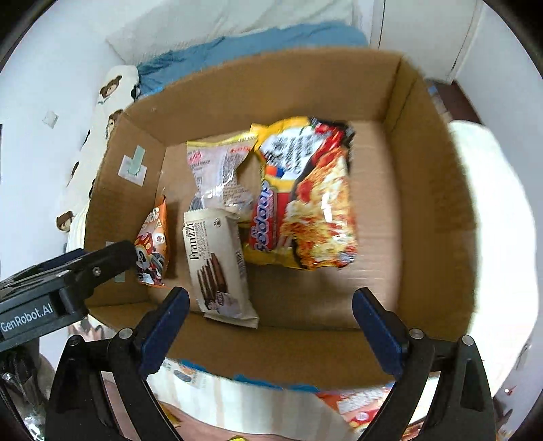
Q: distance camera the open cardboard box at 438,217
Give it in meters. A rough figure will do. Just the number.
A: 0.12
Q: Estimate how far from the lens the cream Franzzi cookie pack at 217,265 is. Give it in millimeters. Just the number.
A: 184
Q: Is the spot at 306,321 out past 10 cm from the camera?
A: yep
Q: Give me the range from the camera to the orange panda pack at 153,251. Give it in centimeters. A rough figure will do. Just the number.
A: 22
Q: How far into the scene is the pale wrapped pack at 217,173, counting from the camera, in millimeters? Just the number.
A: 212
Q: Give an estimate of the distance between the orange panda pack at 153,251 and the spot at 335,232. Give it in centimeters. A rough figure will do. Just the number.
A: 20
